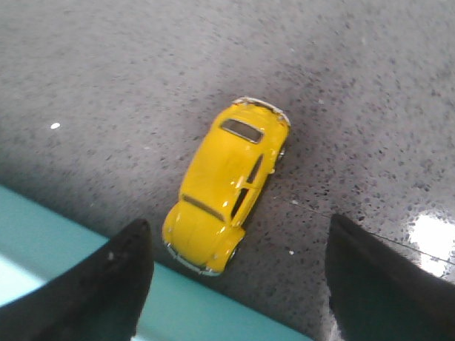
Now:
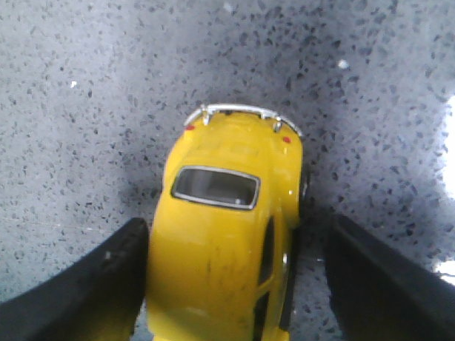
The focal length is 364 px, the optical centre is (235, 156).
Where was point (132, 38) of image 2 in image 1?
[219, 53]
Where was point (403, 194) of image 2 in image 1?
[328, 174]
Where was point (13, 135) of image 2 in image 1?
[122, 80]
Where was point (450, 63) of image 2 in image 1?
[368, 117]
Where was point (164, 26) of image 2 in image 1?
[239, 53]
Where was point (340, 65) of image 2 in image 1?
[319, 101]
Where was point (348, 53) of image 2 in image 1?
[325, 97]
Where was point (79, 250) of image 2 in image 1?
[135, 158]
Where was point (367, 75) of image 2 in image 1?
[330, 110]
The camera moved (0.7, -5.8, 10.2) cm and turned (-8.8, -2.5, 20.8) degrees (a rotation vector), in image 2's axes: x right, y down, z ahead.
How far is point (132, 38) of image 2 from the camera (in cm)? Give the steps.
In image 1: (219, 53)
Lens distortion: small
Without the rotation = (219, 53) rotated by (8.8, 2.5, -20.8) degrees = (186, 2)
Disparity in x = 186 - 132 = 54 px
Pixels from centre = 186 - 235 = -49 px
Depth = (focal length * move right - pixels from centre * move ahead) / disparity = (364 * 0.7 - (-49) * 10.2) / 54 = (254.8 - (-499.8)) / 54 = 754.6 / 54 = 14.0 cm
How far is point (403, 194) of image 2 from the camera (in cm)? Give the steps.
In image 1: (328, 174)
Lens distortion: small
Without the rotation = (328, 174) rotated by (8.8, 2.5, -20.8) degrees = (336, 81)
Disparity in y = 81 - 194 = -113 px
Pixels from centre = 81 - 156 = -75 px
Depth = (focal length * move down - pixels from centre * move ahead) / disparity = (364 * (-5.8) - (-75) * 10.2) / (-113) = (-2111.2 - (-765)) / (-113) = -1346.2 / (-113) = 11.9 cm
